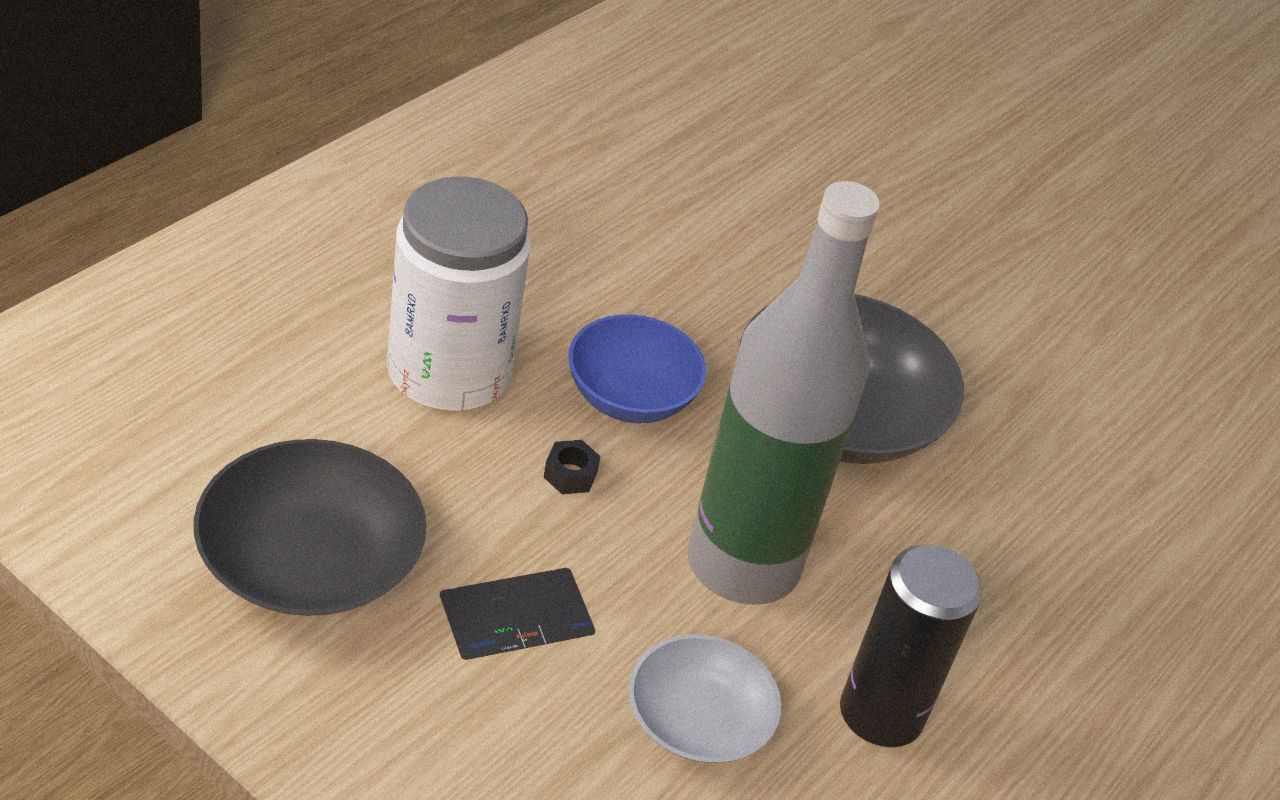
Input: How much distance separates the camera from the nut located at (573, 457)? Roughly is fine.
Output: 48 inches.
Input: Estimate the camera's range to the surface at (726, 350). Roughly is fine.
Output: Approximately 52 inches.
Input: Measure the straight-line distance from the can located at (910, 644) to the bowl located at (309, 527). Roughly is fine.
Output: About 15 inches, straight-line.
